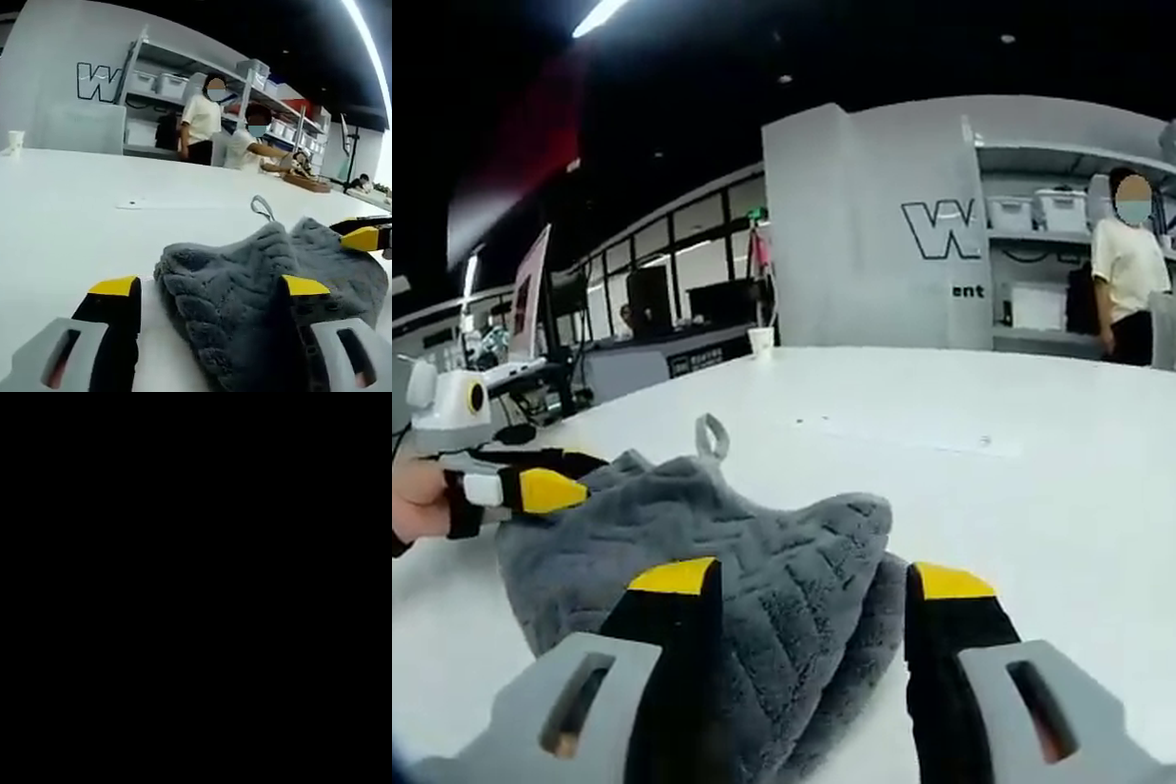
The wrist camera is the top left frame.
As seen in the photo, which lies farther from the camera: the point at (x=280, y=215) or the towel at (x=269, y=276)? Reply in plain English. In this photo, of the point at (x=280, y=215) and the towel at (x=269, y=276), the more distant one is the point at (x=280, y=215).
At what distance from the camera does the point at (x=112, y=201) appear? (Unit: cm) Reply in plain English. Relative to the camera, the point at (x=112, y=201) sits at a depth of 33.8 cm.
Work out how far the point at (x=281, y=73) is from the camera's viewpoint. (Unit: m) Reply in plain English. The point at (x=281, y=73) is at a depth of 3.144 m.
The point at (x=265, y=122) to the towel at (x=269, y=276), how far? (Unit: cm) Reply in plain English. The straight-line distance between the point at (x=265, y=122) and the towel at (x=269, y=276) is 165.0 cm.
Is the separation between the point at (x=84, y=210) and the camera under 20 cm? no
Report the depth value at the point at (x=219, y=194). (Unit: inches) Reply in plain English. In this image, the depth of the point at (x=219, y=194) is roughly 21.3 in.
